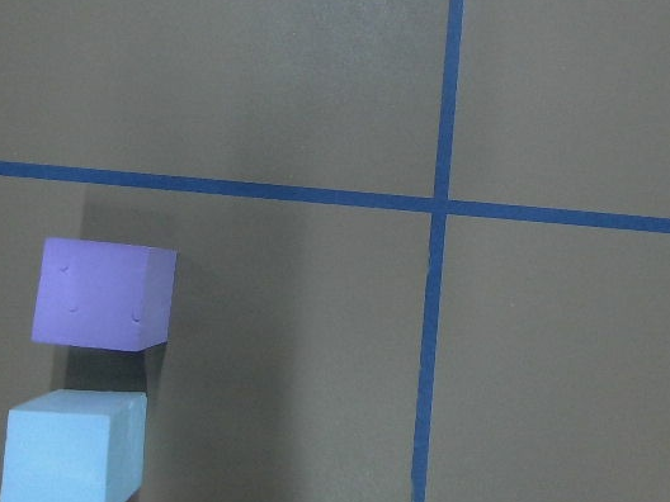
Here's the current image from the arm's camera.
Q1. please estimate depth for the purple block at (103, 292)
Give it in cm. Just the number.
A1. 33.5

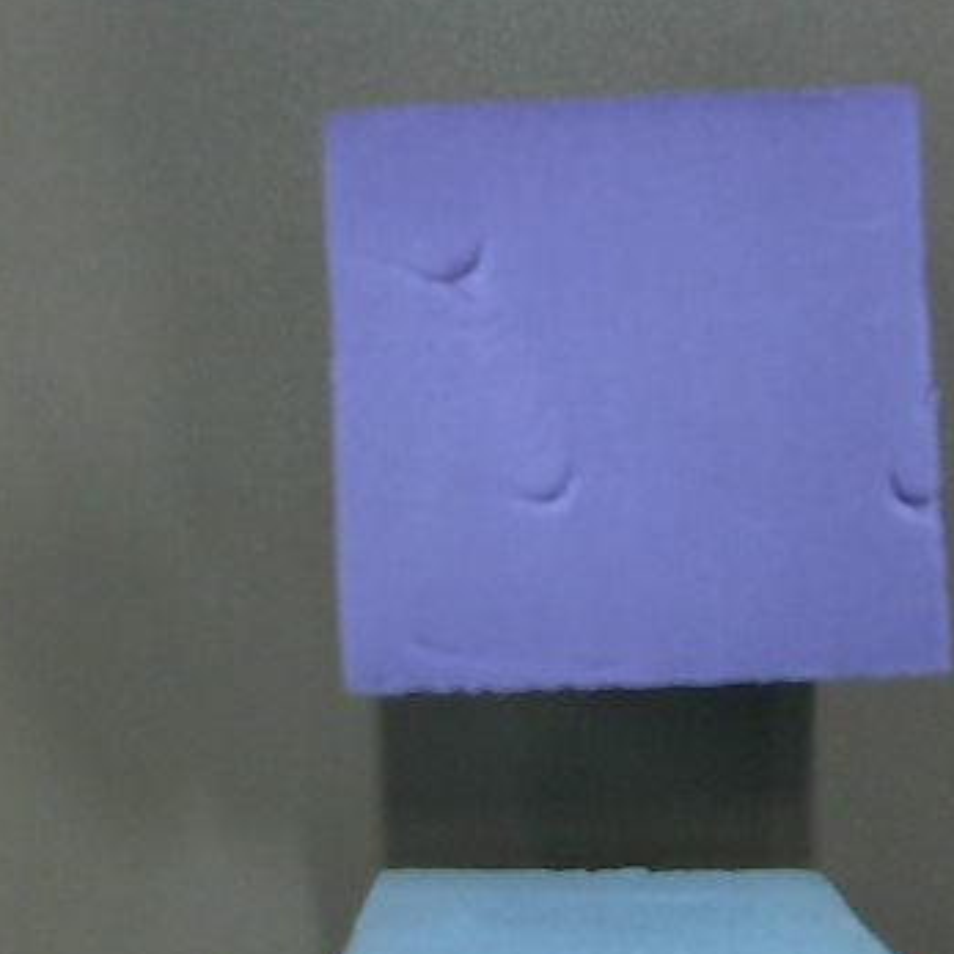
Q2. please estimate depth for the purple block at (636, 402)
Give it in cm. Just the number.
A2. 12.8

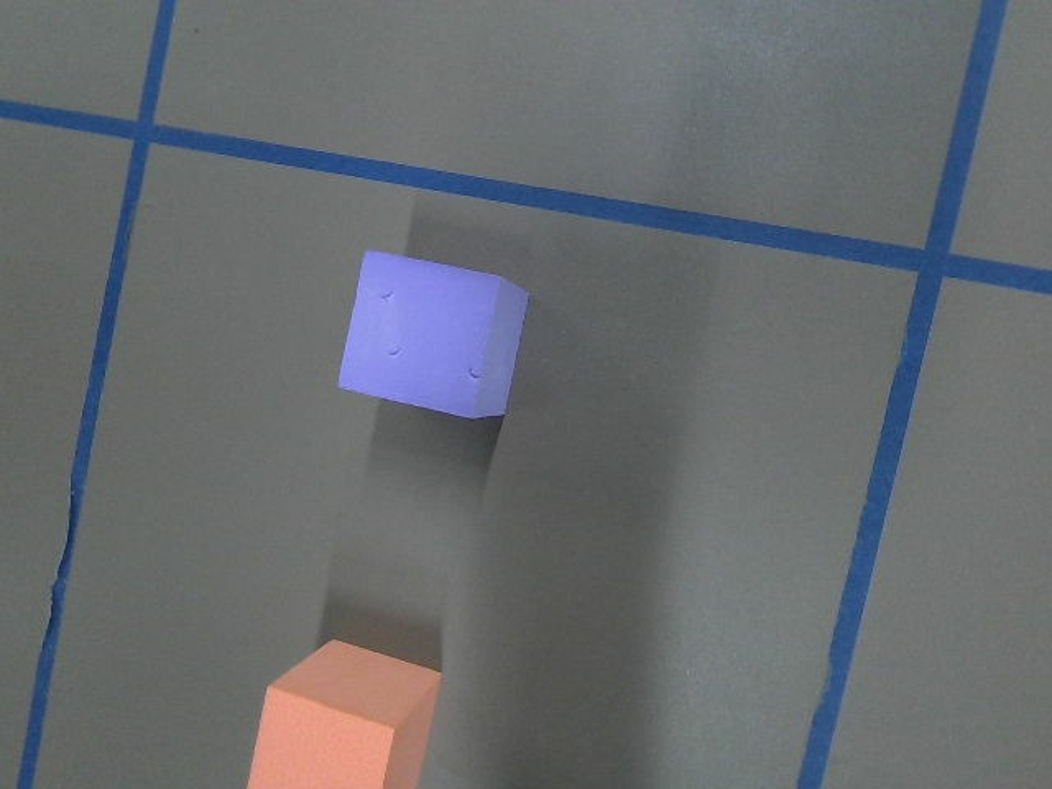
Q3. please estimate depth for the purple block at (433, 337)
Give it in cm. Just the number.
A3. 31.5

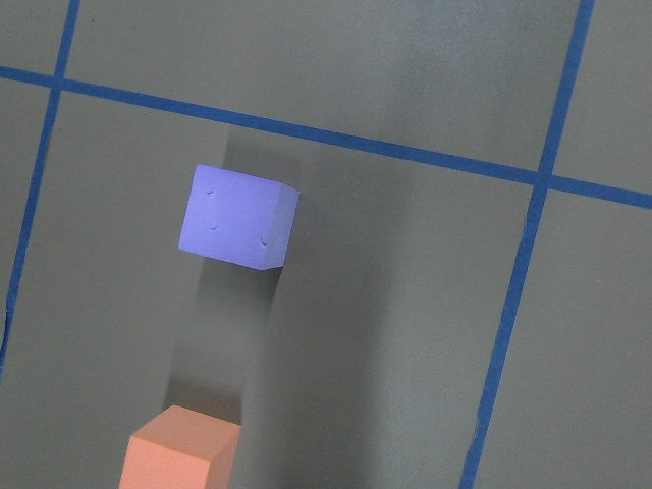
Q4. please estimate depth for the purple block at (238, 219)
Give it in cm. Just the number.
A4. 31.5

